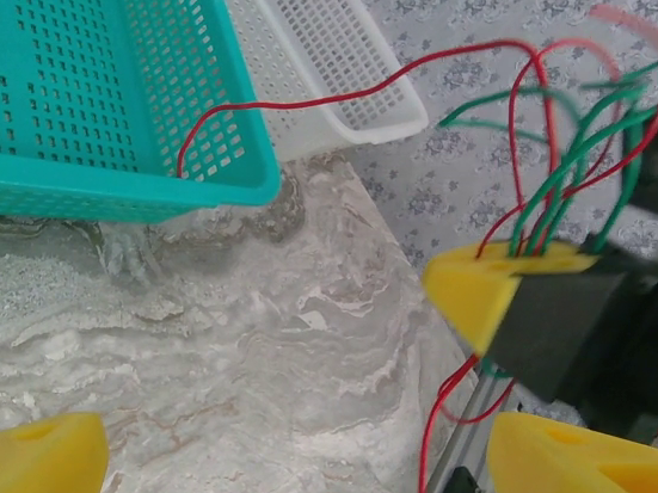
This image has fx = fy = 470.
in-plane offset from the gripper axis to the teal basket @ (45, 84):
Left 191 millimetres; up 42 millimetres.
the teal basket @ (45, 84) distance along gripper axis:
308 millimetres.
